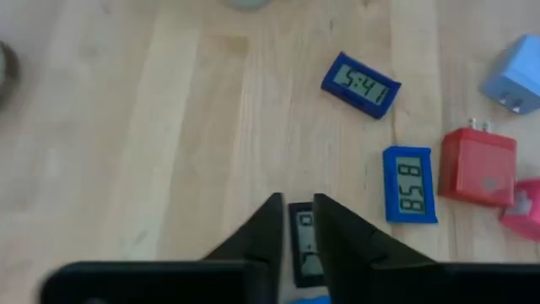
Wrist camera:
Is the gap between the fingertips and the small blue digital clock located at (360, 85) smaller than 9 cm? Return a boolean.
false

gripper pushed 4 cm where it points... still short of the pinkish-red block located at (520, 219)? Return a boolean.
true

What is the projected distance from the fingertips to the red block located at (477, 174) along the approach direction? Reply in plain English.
The fingertips would draw level with the red block located at (477, 174) after a forward move of 9.5 cm.

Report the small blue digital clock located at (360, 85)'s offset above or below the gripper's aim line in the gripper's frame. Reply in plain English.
The up/down move of the end effector in its own frame that lines it up with the small blue digital clock located at (360, 85) is 3.1 cm up.

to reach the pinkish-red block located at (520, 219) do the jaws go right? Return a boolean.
true

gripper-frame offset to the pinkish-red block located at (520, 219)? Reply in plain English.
Using the gripper's own axes, the move from the fingertips to the pinkish-red block located at (520, 219) is 18.1 cm right, 6.2 cm down and 8.4 cm forward.

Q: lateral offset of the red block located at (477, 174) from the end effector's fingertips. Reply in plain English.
The side-to-side move that centers the gripper on the red block located at (477, 174) is 14.7 cm right.

